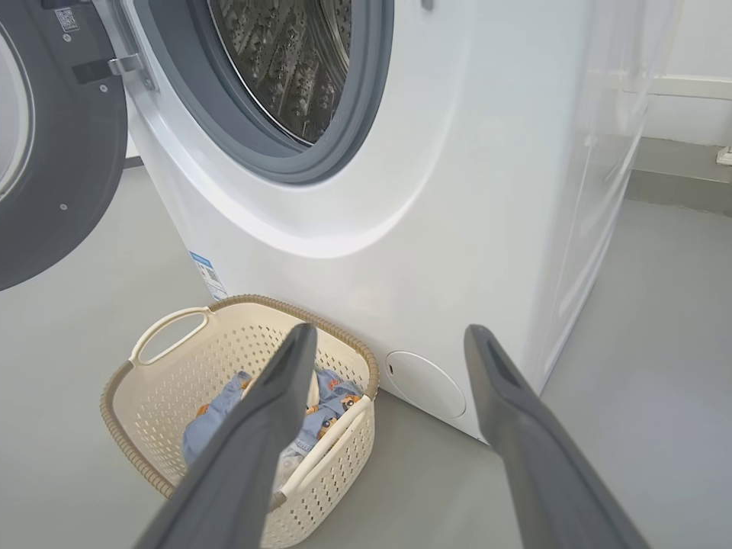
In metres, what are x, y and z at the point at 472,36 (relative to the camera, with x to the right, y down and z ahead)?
(0.059, -0.133, 0.216)

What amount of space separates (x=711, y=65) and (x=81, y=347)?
1.459 meters

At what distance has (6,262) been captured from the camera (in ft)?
1.499

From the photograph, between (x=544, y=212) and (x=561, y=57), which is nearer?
(x=561, y=57)

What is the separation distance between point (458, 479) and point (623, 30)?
0.437m

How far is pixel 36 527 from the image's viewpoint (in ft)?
1.449

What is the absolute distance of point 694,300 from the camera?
0.595 m

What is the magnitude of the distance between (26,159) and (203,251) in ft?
0.811

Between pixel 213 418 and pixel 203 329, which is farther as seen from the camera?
pixel 203 329

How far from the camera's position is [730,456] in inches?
15.37

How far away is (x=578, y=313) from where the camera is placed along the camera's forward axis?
0.580 meters

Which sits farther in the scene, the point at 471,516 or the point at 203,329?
the point at 203,329

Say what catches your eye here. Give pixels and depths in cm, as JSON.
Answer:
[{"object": "washing machine", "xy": [472, 168], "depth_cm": 25.4}]

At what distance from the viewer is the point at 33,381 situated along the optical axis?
66.1cm

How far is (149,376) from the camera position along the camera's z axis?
18.47 inches

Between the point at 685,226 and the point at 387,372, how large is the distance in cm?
74.9

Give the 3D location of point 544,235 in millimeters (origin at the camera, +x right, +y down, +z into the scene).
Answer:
(117, -26, 246)

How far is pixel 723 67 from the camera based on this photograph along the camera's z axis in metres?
0.804
